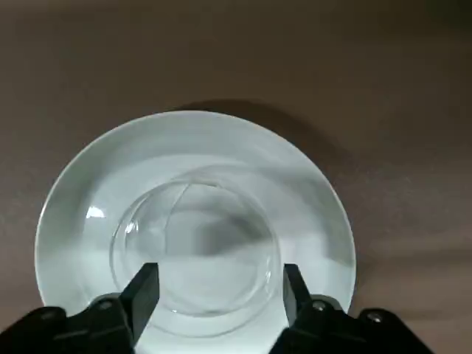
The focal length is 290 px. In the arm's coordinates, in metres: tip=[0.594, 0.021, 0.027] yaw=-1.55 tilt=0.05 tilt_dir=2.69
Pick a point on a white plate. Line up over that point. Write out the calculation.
White plate: at (156, 147)
Spot straight below the gripper: (225, 254)
Offset right in the image ≈ -0.040 m
Offset up in the image ≈ 0.067 m
Image right, in the arm's axes = (cos(yaw), sin(yaw)) = (cos(-1.55), sin(-1.55)) = (0.021, -1.000)
Image up, in the arm's axes = (-sin(yaw), cos(yaw)) = (1.000, 0.021)
Move = offset right × image right + offset up × image up = -0.040 × (0.021, -1.000) + 0.067 × (1.000, 0.021) = (0.066, 0.041) m
New position = tip + move = (0.594, 0.021) + (0.066, 0.041) = (0.660, 0.062) m
Distance to move = √(0.066² + 0.041²) = 0.078 m
Lined up to begin with (within 0.02 m)? 0.078 ≥ 0.02, so no
